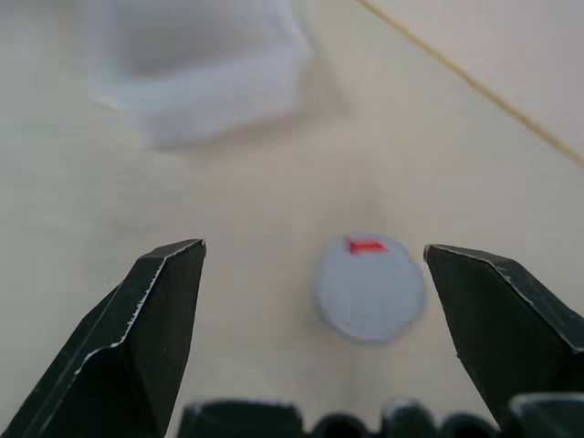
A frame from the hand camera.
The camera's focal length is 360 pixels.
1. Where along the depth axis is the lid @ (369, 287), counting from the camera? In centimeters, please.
16.3 centimeters
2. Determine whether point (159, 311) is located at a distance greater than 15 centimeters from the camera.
No
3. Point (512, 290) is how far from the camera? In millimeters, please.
68 millimeters
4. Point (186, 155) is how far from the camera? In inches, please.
8.1 inches
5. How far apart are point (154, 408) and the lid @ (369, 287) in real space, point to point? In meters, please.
0.115 meters
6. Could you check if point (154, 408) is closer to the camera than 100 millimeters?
Yes
